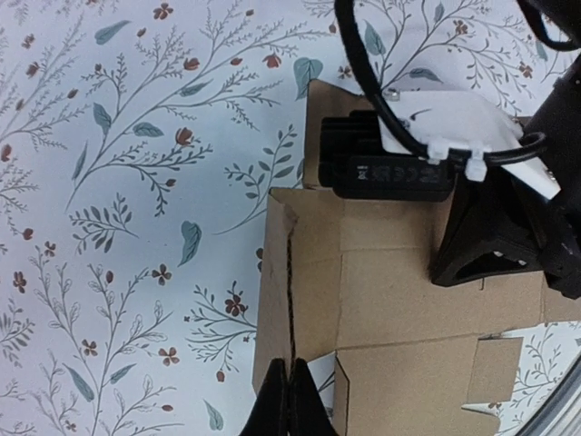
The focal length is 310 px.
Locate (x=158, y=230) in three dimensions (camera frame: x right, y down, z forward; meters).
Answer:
(-0.081, 0.011, 0.181)

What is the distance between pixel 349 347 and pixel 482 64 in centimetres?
24.2

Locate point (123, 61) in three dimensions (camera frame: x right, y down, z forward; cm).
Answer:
(-12.1, -11.1, 18.7)

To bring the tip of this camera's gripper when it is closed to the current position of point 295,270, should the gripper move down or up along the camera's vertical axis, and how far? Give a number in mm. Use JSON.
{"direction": "up", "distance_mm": 23}

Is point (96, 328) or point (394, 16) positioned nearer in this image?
point (96, 328)

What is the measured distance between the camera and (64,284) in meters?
0.176

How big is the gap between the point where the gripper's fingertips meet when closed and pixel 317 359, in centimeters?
9.9

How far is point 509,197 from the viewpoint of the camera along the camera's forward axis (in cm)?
11.4

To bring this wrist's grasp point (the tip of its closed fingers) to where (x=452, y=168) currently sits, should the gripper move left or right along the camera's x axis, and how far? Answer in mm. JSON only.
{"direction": "right", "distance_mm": 60}

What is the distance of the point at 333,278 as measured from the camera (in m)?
0.180

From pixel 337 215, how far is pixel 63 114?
0.211 metres

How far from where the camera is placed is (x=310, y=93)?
0.185 metres

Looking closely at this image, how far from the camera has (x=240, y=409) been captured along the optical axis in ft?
0.581

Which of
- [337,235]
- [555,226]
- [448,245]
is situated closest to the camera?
[555,226]

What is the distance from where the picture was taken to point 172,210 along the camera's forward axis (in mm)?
183

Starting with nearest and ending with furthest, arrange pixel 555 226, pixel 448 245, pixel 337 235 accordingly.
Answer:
1. pixel 555 226
2. pixel 448 245
3. pixel 337 235

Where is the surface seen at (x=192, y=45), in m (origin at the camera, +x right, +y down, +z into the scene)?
(-0.068, -0.118, 0.189)

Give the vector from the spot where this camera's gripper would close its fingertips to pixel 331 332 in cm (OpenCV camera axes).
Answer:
(2.7, 2.1, 8.8)

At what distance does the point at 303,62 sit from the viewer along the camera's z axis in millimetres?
192

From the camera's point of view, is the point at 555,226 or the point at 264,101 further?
the point at 264,101

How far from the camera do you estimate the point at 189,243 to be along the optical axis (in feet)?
0.597

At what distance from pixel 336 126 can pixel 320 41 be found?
4.81 inches

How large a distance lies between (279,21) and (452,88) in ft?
0.450

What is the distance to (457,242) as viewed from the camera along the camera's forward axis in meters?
0.147

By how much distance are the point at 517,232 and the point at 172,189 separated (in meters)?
0.188

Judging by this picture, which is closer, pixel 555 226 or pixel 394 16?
pixel 555 226

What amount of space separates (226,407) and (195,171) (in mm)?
157
